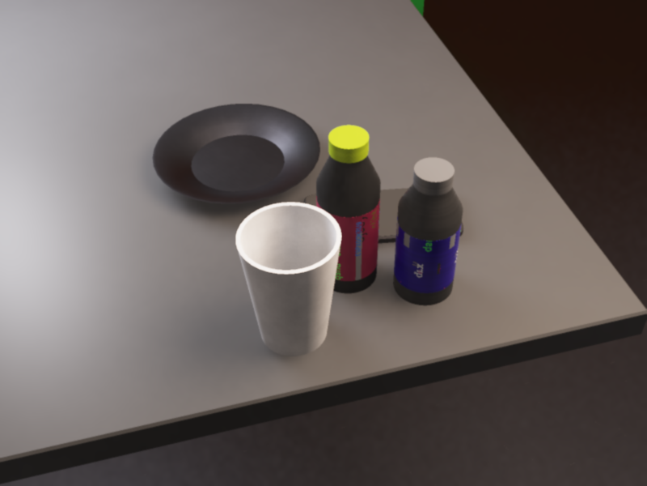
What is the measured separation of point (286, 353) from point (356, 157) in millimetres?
161

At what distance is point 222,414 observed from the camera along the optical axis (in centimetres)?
60.5

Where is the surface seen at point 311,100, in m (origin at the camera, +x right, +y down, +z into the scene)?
(-0.013, -0.157, 0.900)

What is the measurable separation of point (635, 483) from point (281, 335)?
1.03 meters

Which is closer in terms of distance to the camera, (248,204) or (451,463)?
(248,204)

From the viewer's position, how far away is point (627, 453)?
1.45 metres

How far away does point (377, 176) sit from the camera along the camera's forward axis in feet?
2.07

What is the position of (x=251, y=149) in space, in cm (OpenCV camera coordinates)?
(-7.4, -9.5, 82.9)

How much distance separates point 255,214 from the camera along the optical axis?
1.983 feet

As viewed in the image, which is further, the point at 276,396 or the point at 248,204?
the point at 248,204

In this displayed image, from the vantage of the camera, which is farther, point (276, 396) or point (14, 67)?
point (14, 67)

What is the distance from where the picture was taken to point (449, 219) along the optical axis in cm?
61.7

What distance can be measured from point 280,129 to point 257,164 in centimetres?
5.5

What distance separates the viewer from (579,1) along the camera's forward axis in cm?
271.9

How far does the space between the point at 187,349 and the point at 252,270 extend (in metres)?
0.11

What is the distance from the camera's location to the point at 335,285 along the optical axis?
0.68 meters

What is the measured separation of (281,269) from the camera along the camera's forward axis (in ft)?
2.12
